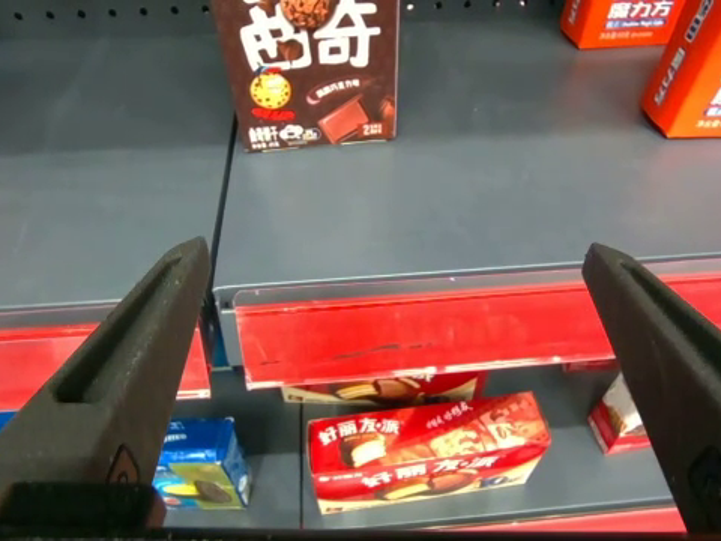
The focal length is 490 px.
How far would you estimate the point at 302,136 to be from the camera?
27.3cm

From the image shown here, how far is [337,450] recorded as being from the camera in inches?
19.07

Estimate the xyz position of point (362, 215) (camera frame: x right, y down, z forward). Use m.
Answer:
(0.001, -0.027, 0.239)

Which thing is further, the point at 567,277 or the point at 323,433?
the point at 323,433

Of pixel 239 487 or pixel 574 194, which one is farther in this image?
pixel 239 487

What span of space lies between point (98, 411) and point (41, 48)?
17.50 inches

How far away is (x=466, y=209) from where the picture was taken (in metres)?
0.24

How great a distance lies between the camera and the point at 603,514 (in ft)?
1.80

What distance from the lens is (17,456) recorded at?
0.216ft

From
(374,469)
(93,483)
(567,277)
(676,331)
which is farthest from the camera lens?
(374,469)

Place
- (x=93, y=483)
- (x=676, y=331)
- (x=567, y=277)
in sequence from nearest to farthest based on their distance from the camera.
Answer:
(x=93, y=483), (x=676, y=331), (x=567, y=277)

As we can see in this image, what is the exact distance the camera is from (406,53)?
0.37 metres

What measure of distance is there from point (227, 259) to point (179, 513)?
0.45 meters

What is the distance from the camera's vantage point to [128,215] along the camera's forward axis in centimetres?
24.7

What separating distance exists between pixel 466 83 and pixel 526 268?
0.18 m

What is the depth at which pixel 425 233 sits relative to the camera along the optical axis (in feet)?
0.76

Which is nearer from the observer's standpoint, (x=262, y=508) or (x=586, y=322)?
(x=586, y=322)

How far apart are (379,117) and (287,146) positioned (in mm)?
54

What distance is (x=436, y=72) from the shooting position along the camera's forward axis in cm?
34.8

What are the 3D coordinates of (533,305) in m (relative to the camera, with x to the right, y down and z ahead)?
(0.076, 0.015, 0.215)

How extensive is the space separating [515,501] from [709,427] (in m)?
0.54

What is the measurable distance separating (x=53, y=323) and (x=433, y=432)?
376 millimetres

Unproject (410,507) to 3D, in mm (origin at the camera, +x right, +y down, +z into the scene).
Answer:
(56, 261, 541)
